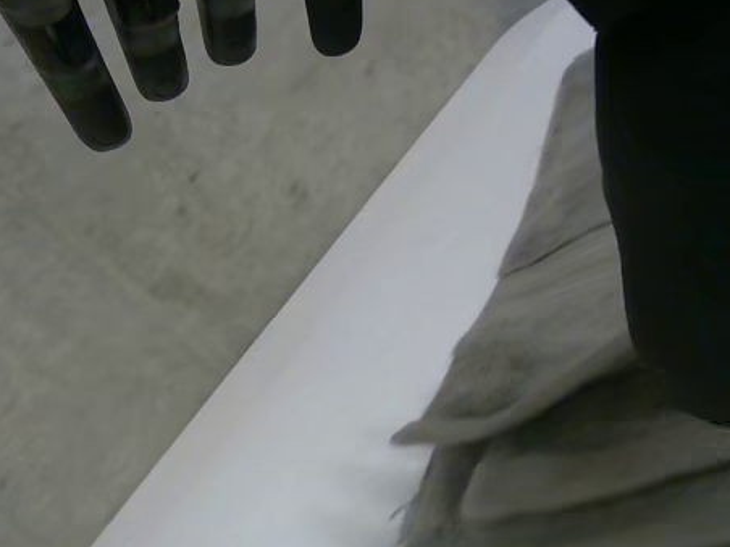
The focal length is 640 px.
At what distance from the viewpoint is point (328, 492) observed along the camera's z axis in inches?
13.85

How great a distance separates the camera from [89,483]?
0.594 meters

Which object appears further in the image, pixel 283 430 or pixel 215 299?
pixel 215 299

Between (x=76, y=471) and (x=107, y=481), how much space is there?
3.0 cm

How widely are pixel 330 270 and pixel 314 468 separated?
0.322 m

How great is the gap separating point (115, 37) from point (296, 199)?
25.3 cm

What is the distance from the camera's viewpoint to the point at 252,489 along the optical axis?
0.419 metres

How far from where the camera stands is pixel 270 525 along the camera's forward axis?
0.369m

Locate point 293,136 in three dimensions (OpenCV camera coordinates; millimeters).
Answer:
(-85, -161, 752)

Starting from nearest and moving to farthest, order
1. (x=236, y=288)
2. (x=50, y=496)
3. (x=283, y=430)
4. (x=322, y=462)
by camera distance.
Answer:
(x=322, y=462) → (x=283, y=430) → (x=50, y=496) → (x=236, y=288)

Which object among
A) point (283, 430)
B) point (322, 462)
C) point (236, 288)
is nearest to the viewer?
point (322, 462)

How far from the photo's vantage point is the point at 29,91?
61.9 cm

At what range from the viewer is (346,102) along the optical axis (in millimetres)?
796

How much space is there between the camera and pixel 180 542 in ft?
1.448

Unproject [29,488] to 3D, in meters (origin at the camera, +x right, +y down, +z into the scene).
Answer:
(-0.309, 0.198, 0.569)

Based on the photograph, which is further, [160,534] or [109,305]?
[109,305]

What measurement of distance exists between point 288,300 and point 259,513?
0.348 m

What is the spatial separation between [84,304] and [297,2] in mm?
441

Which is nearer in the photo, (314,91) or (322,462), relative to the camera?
(322,462)

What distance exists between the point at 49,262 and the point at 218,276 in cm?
16.7

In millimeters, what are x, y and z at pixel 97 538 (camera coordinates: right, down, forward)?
(-253, 252, 585)

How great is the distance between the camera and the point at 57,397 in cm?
59.1

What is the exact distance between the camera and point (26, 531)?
562mm
